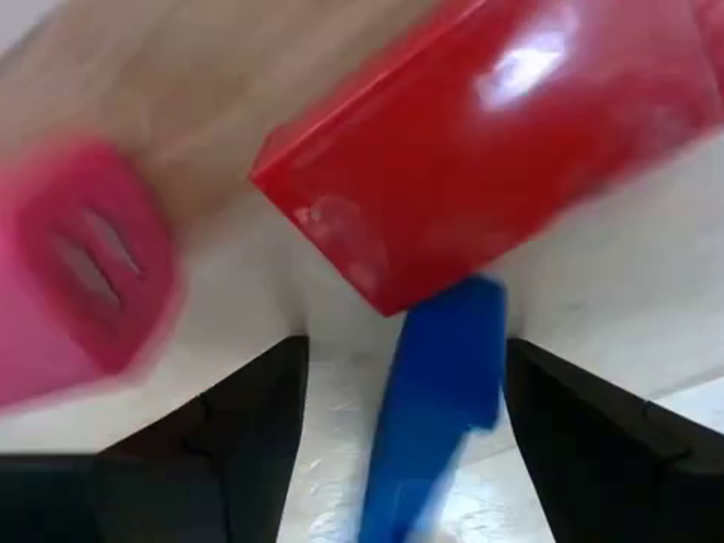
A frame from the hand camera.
> If I'm looking through this camera, how far away is the surface at (166, 39)?
7.0 cm.
> If I'm looking through this camera, how far away is the surface at (169, 512)?
4.7 cm.
> If I'm looking through this camera, how far away is the surface at (294, 234)?
8.8 cm.
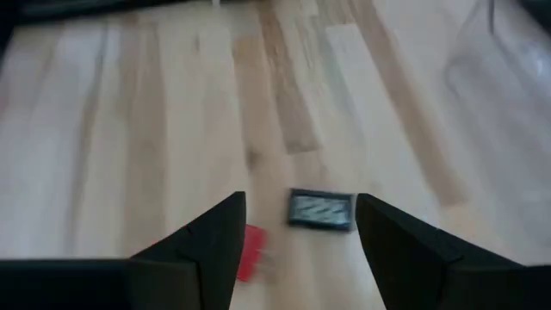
> If I'm looking through this camera, how far away is the surface at (129, 20)?
41.7 cm.
> If I'm looking through this camera, how far away is the surface at (157, 133)?
32.3 cm.
> If I'm looking through this camera, how far away is the surface at (194, 249)?
6.3 cm.
